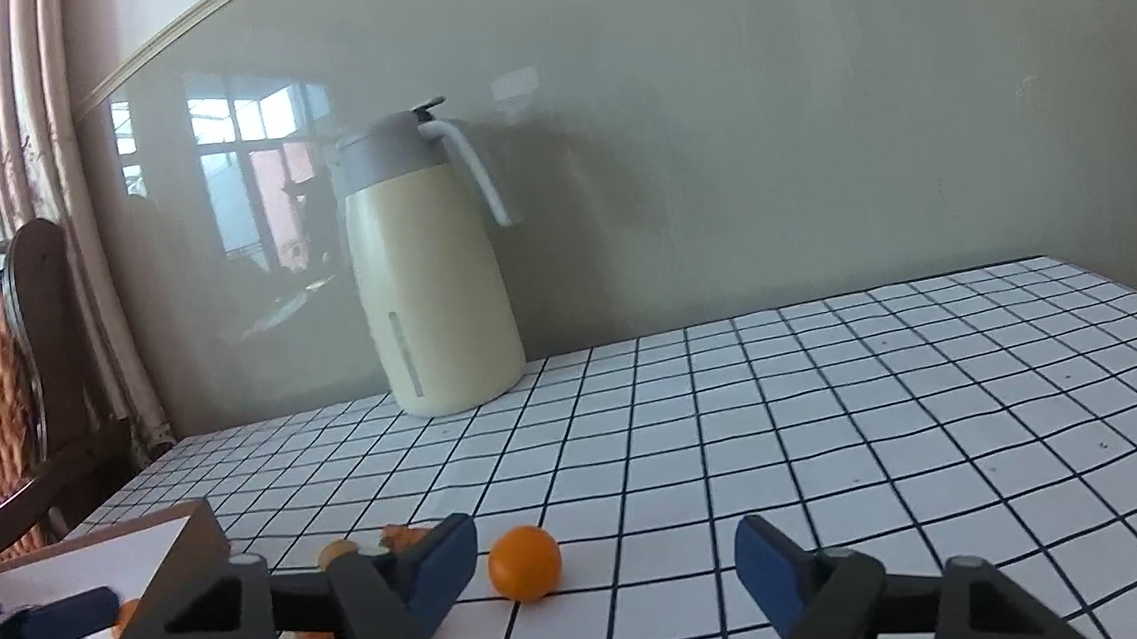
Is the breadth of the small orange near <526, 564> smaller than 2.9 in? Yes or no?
Yes
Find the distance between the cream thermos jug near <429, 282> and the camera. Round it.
19 in, roughly.
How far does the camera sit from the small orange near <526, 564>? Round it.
It's 10 in away.
